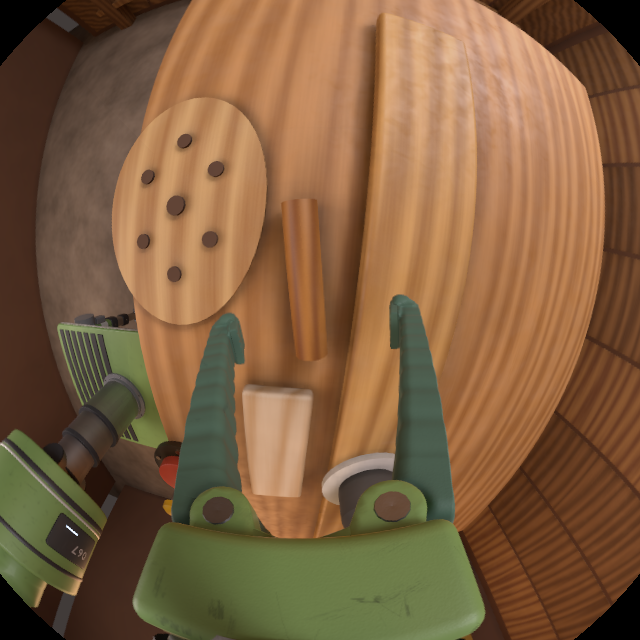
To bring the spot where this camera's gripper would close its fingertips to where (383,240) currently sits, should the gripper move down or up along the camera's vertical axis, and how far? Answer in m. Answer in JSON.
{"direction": "up", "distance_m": 0.100}

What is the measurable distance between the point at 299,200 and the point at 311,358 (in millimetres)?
194

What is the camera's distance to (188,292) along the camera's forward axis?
308mm

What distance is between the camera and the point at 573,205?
0.991ft

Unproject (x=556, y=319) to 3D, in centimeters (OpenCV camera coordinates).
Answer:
(55.6, -0.1, 38.9)

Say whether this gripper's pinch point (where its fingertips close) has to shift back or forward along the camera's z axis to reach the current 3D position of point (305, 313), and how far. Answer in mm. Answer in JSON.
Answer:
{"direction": "forward", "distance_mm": 62}

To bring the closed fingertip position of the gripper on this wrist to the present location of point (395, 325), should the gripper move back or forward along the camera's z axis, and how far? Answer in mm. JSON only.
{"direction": "back", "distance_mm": 42}

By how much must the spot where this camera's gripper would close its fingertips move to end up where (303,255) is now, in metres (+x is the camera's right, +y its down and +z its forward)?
(-0.014, -0.076, 0.039)

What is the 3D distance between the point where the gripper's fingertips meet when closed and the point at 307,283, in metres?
0.069

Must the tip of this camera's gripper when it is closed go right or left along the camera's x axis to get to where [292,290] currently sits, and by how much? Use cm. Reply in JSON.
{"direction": "left", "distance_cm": 2.8}

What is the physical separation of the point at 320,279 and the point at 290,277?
36 mm

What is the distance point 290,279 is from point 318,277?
0.033 meters

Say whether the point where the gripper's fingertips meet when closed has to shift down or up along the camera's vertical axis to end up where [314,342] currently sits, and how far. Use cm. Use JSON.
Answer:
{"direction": "down", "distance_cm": 2.5}

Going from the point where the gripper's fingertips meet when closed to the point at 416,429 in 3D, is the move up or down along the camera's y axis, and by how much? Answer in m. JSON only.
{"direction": "down", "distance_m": 0.035}

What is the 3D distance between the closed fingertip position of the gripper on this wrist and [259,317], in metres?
0.132

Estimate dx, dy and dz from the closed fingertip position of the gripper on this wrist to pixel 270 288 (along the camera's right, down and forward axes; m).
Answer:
(-0.062, -0.046, 0.093)

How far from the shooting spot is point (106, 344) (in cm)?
59.8

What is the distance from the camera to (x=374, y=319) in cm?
31.4

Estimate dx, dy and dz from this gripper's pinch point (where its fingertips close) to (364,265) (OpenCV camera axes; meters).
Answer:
(0.060, -0.070, 0.063)

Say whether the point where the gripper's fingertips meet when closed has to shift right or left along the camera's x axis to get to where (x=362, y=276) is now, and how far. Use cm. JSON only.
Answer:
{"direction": "right", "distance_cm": 5.8}
